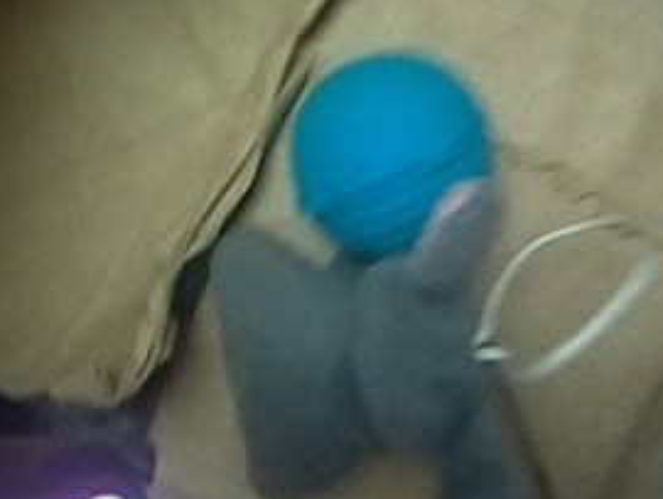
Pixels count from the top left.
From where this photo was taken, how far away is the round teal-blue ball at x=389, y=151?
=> 14.8 cm.
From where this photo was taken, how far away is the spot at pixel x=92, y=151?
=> 18.9 cm.
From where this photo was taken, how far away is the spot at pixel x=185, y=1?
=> 18.4 cm.
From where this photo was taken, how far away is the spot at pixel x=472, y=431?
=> 14.0 cm.
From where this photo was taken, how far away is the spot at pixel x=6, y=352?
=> 19.2 cm.
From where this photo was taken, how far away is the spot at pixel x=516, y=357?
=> 18.2 cm.
